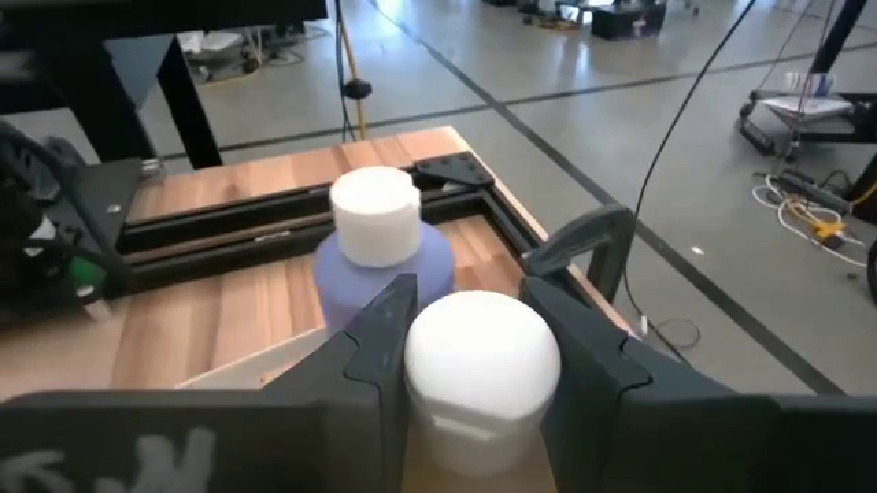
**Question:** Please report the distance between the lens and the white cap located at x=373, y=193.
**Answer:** About 0.136 metres.

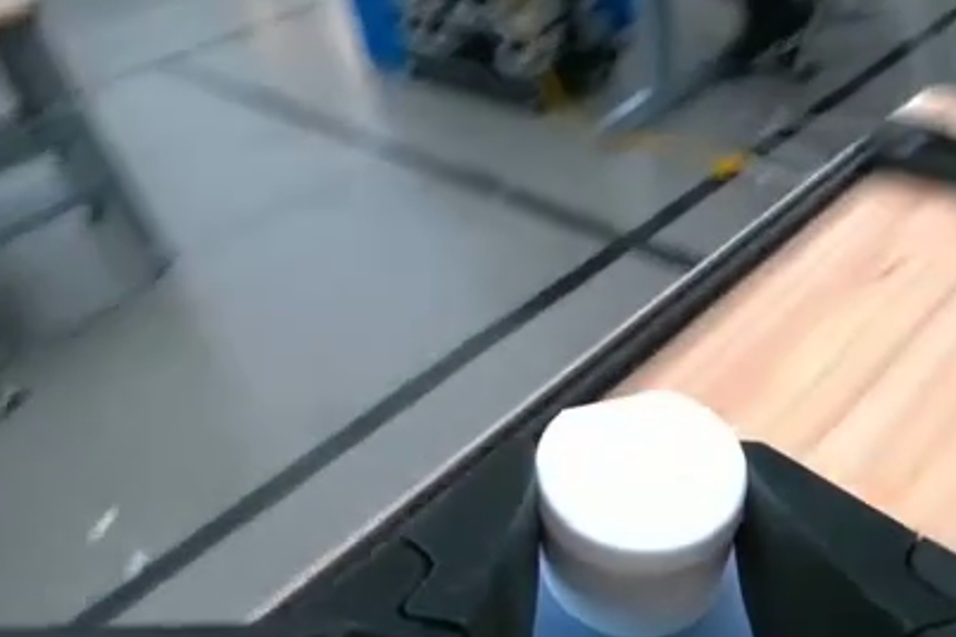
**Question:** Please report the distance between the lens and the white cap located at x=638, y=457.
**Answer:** About 0.096 metres.

